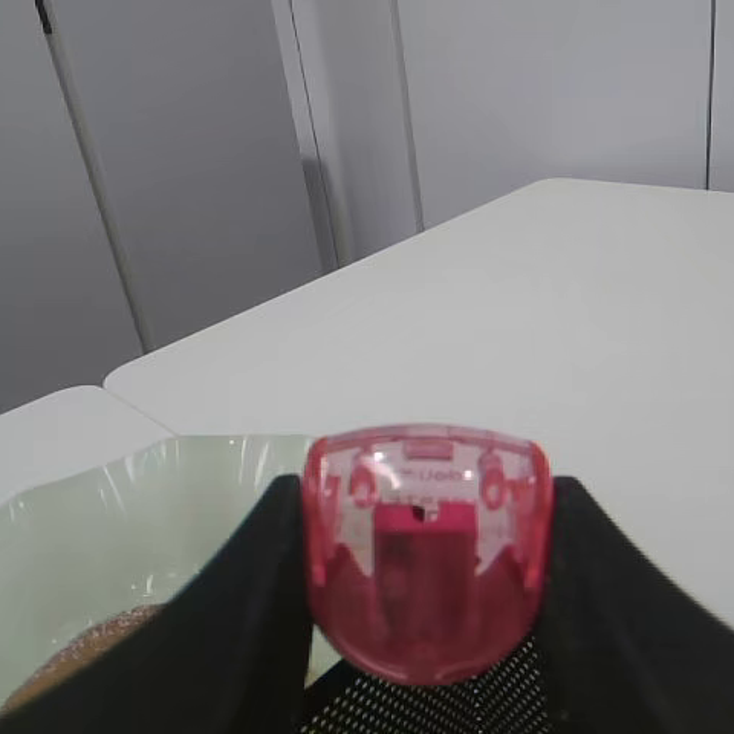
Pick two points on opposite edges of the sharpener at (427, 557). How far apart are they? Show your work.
Real size ≈ 4.0 cm
Endpoints: (427, 425), (427, 684)
Size in pixels = 684 − 425 = 259 px
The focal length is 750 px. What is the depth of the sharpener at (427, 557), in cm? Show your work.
Depth = focal length × real size ÷ size in pixels = 750 × 4.0 ÷ 259 = 11.6 cm
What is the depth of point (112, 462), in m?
0.367
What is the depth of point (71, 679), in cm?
6.8
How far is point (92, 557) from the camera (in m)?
0.349
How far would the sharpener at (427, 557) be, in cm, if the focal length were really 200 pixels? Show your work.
Depth = focal length × real size ÷ size in pixels = 200 × 4.0 ÷ 259 = 3.1 cm
